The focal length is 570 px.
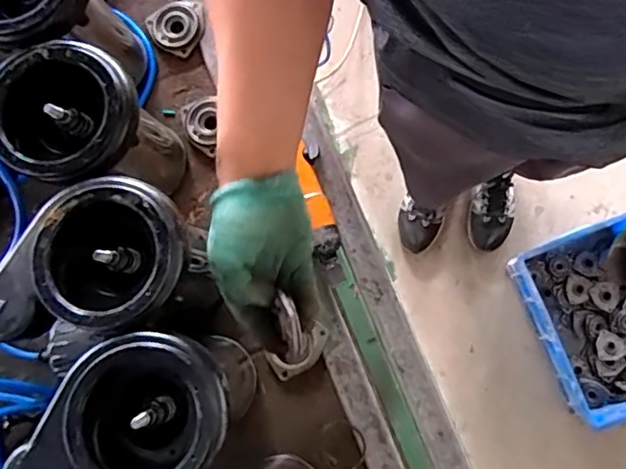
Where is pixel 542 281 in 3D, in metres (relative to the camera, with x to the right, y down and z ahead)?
(0.546, 0.111, 1.297)

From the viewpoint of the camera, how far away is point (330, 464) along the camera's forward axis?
0.579m

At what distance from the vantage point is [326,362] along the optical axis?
0.602 m

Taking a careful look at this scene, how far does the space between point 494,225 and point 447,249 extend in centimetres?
13.5

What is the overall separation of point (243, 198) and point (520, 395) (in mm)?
1047

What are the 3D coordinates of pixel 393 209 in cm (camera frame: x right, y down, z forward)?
(20.2, -6.1, 137.7)

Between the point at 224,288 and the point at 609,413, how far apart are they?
104.8 centimetres

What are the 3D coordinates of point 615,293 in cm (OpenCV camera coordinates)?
(69.5, 13.6, 123.7)

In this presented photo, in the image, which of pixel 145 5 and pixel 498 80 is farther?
pixel 145 5

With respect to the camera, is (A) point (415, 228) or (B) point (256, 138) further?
(A) point (415, 228)

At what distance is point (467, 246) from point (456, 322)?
185mm

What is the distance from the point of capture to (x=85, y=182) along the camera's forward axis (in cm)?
47.4

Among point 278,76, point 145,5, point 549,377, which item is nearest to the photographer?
point 278,76

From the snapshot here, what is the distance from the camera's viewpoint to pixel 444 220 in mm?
1328

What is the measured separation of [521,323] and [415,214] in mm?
359

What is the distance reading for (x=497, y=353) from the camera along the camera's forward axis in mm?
1306

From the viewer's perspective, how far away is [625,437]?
49.21 inches

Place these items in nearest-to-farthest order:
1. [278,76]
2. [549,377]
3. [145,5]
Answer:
[278,76] < [145,5] < [549,377]

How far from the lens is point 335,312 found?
60.4 centimetres

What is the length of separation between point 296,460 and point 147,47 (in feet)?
1.573

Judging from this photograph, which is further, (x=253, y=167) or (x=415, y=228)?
(x=415, y=228)

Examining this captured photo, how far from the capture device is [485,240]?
1.292 metres

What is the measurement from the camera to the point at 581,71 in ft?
1.139
